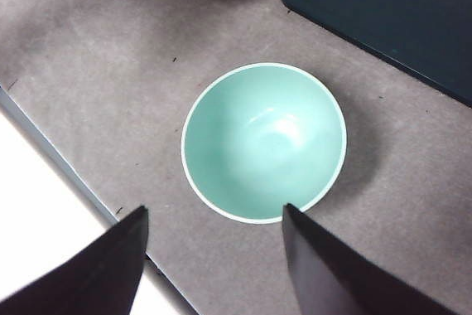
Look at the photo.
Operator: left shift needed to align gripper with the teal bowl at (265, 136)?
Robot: No
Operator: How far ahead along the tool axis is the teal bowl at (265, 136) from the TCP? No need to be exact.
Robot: 20 centimetres
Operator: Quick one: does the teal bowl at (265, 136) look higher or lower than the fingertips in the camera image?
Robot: Higher
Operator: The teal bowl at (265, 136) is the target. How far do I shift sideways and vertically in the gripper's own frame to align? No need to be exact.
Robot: 4 centimetres right; 5 centimetres down
